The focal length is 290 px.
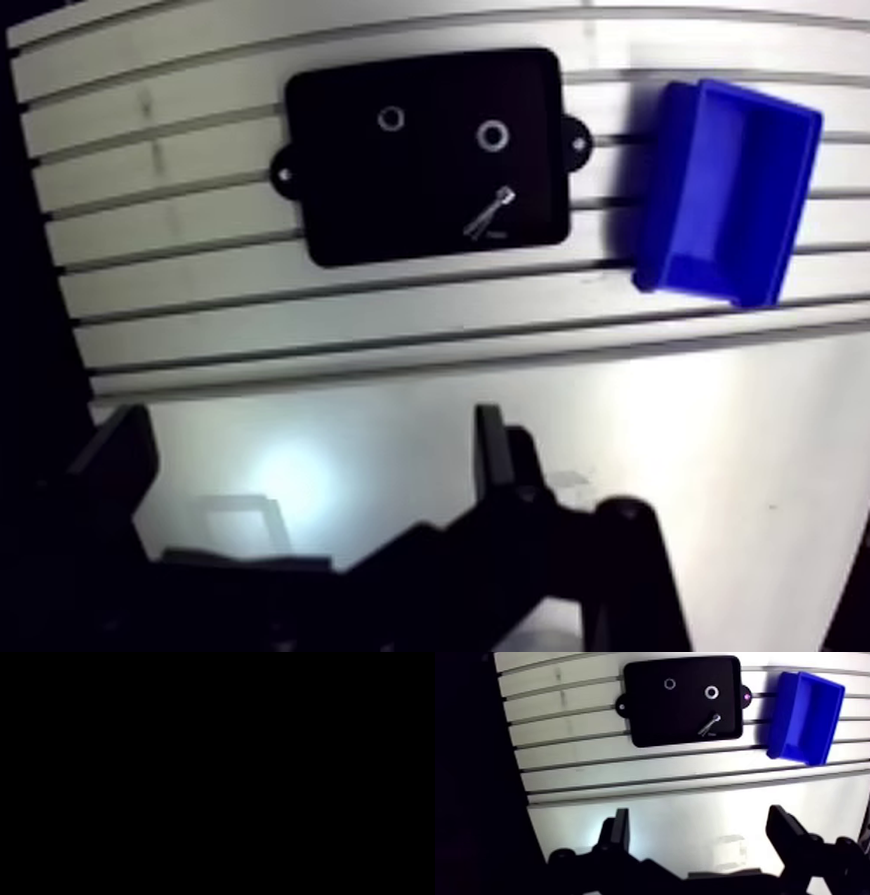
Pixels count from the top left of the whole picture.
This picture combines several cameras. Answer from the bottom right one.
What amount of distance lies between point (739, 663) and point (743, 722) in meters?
0.11

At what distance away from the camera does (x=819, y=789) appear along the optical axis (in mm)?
551

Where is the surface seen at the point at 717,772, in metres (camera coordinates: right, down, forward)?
(0.126, -0.001, 0.549)

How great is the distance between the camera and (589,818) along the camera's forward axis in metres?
0.57

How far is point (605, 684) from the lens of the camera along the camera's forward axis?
1.570 ft

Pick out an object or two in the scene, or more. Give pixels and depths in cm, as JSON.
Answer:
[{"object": "blue bin", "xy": [804, 715], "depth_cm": 49.7}, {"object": "black tray", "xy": [651, 731], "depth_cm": 50.3}]

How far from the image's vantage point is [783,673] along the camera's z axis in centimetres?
45.7

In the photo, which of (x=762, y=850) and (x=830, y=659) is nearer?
(x=830, y=659)

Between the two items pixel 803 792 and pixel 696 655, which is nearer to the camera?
pixel 696 655

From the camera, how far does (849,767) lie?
21.36 inches

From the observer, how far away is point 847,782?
0.54 m

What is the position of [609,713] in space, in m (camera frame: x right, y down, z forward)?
(-0.077, -0.107, 0.499)

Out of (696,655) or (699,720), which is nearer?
(696,655)

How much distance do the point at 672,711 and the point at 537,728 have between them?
0.829 feet

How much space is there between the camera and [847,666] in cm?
45.5

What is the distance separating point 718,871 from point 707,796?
201 mm

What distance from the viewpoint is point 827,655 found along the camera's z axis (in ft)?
1.48

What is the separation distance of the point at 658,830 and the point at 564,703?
0.31 metres
